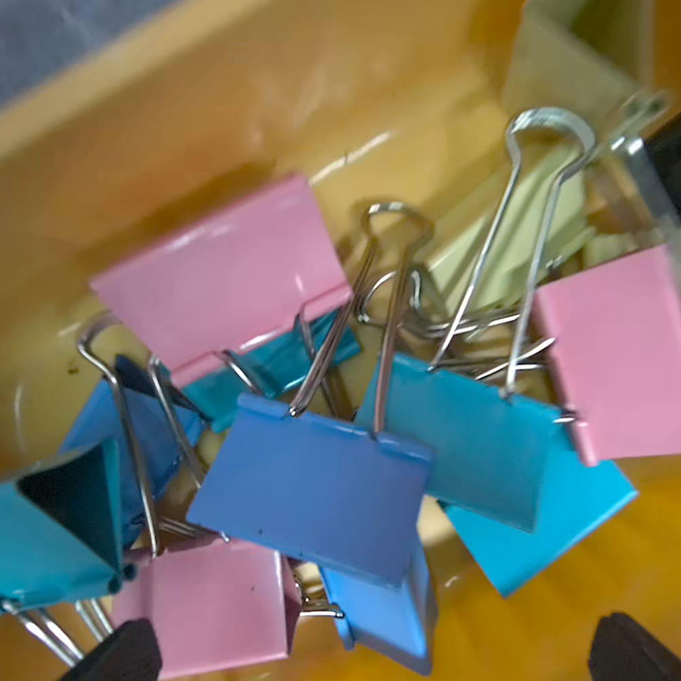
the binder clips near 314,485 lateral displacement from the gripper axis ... Left: 1.4 centimetres
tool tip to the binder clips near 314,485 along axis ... 2.3 centimetres
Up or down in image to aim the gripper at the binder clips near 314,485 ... Up
